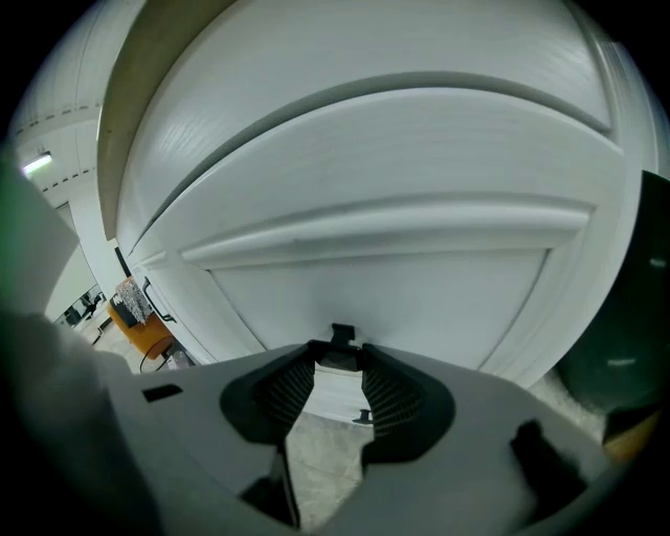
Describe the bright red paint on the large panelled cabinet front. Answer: It's white, not red.
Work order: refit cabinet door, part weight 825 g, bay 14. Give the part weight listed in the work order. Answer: The part weight listed is 825 g.
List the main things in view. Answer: A white panelled cabinet front, a gripper with black ribbed fingers, black handles, a dark green rounded object, an orange item at the left, a ceiling light and a pale floor.
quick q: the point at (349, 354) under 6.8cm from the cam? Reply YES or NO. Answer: NO.
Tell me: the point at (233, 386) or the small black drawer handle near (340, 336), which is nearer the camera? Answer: point at (233, 386)
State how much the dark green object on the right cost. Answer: Can't tell from the photo.
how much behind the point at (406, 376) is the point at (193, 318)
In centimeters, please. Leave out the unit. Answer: 12.4
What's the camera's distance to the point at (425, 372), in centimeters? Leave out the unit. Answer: 6.1
